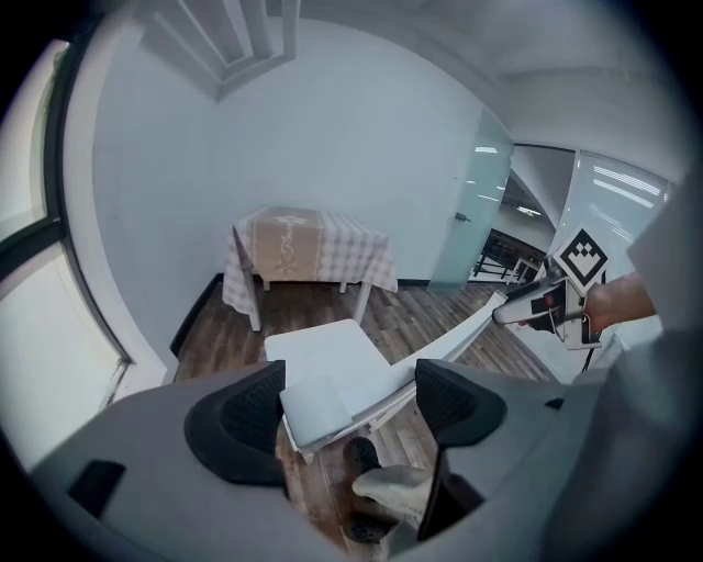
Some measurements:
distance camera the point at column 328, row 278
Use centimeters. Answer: 90.9 cm.
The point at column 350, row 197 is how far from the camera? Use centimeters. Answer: 133.6 cm.
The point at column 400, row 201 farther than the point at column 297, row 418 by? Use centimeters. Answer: 142.5 cm.
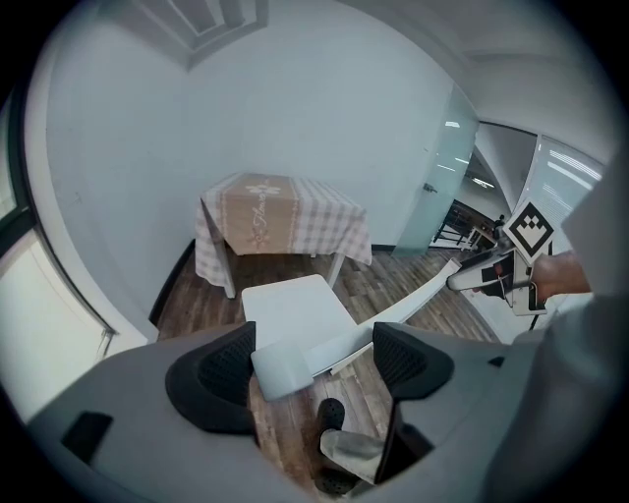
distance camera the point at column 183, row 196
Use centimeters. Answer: 95.8 cm.
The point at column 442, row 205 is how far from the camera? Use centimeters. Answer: 166.5 cm.
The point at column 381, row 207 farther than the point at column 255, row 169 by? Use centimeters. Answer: 52.7 cm.
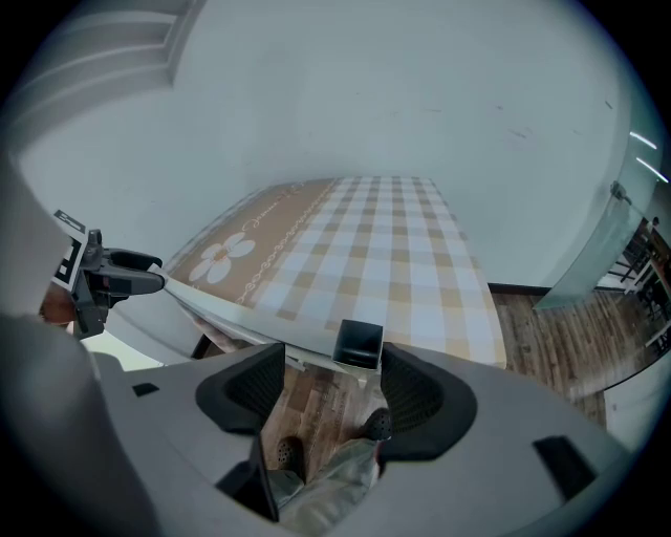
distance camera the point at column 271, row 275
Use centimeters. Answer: 26.1 cm.
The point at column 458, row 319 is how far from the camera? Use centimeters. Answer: 16.0 cm.
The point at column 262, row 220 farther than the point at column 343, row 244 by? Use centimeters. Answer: 12.9 cm.
